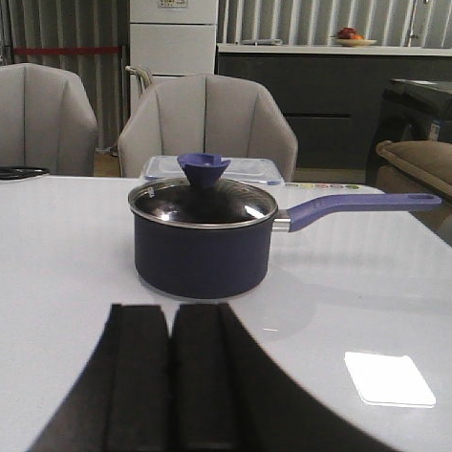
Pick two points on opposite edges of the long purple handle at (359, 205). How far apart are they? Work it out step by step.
Actual size ≈ 15.6 cm
Edges: (289, 216), (430, 194)
Apparent size = √((430 - 289)² + (216 - 194)²) = 143 px
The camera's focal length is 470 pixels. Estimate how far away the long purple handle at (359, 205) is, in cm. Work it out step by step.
Distance = focal length × actual size / apparent size = 470 × 15.6 / 143 = 51.3 cm
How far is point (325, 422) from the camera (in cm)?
7.5
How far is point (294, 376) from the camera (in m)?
0.40
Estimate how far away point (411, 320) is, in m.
0.48
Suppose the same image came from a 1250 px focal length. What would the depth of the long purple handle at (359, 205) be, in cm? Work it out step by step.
Distance = focal length × actual size / apparent size = 1250 × 15.6 / 143 = 136.4 cm
